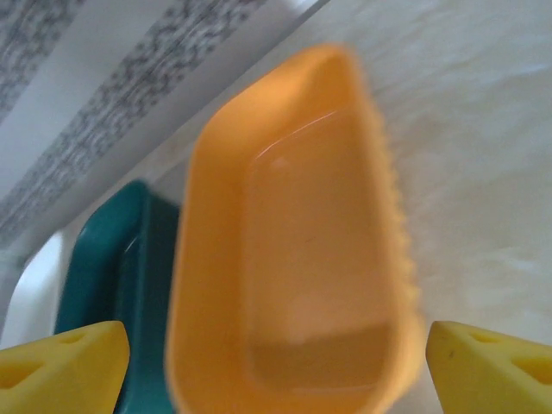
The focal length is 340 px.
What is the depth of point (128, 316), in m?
0.385
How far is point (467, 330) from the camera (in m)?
0.082
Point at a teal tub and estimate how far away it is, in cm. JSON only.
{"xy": [107, 275], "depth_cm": 40.1}
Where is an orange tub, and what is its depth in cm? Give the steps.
Pixel: (294, 259)
Endpoints: (179, 228), (404, 228)
Apparent size = 404 - 179 = 225 px
Real size: about 16.9 cm
Distance from the camera = focal length * real size / apparent size = 340 * 16.9 / 225 = 25.5 cm
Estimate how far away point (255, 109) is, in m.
0.285
